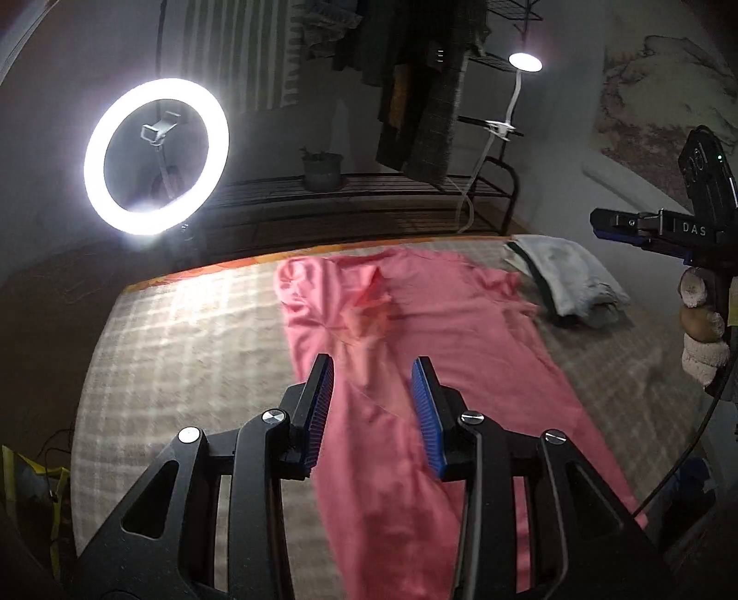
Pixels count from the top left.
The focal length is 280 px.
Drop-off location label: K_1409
Find the real distance, not the image one, between the pink T-shirt near (390, 354) and pixel (395, 272). Roughly is fine.
Answer:
I'd say 0.18 m.
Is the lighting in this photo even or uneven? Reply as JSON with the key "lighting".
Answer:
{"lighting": "uneven"}
Of pixel (395, 272) and pixel (328, 110), is the latter farther from the camera?
Answer:
Yes
When you look at this picture and think about how far things are from the camera, which would you say is nearer, pixel (407, 249) or the pink T-shirt near (390, 354)?
Answer:
The pink T-shirt near (390, 354), it seems.
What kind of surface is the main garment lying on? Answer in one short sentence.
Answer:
It is lying on a flat surface covered with a checked cloth.
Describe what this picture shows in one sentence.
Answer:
A gripper's two dark jaws are held over a pink garment spread on a checked cloth, with a glowing ring light, a clothes rack and another gripper in the background.
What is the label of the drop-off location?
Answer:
K_1409
